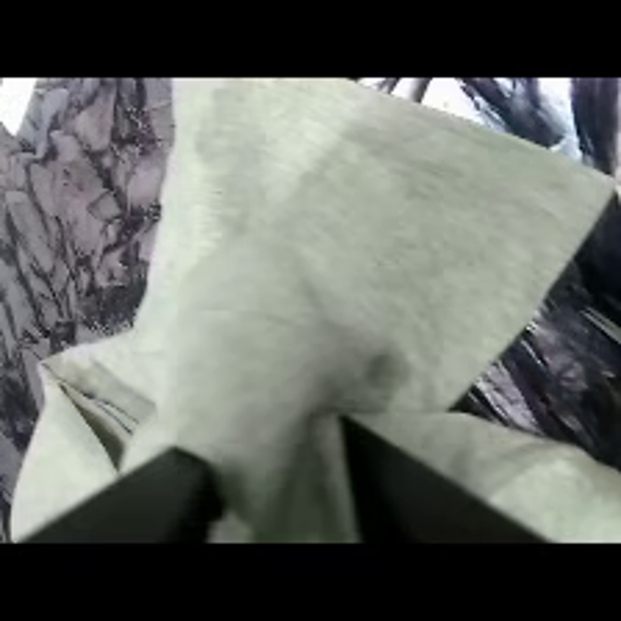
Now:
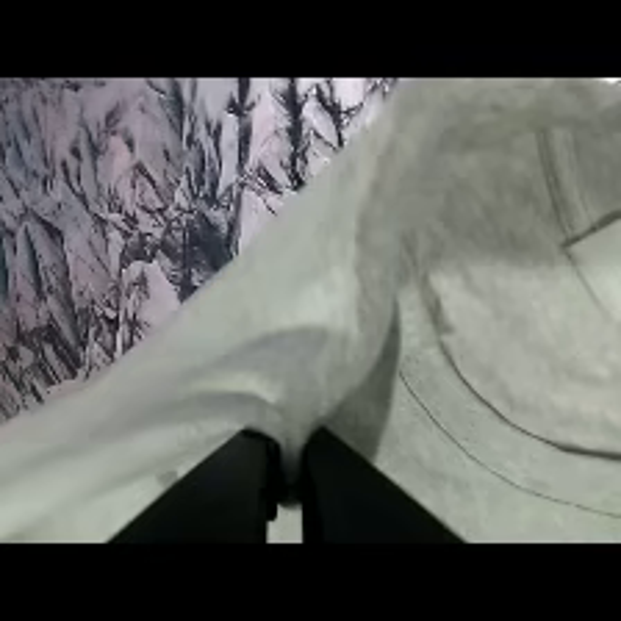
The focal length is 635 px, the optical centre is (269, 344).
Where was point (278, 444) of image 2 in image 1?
on the gripper
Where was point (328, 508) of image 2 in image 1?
on the gripper
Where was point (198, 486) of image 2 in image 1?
on the gripper
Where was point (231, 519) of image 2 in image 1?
on the gripper
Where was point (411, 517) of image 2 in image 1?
on the gripper
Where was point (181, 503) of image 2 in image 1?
on the gripper
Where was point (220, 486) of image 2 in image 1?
on the gripper
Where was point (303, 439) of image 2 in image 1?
on the gripper
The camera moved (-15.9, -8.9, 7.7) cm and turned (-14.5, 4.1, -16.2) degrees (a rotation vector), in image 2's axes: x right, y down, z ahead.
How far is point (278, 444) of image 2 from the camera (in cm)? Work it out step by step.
Same point in image 1: it moves with the camera, so can't triangulate
Depth ≈ 14.9 cm
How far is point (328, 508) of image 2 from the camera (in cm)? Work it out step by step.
Same point in image 1: it moves with the camera, so can't triangulate
Depth ≈ 11.6 cm
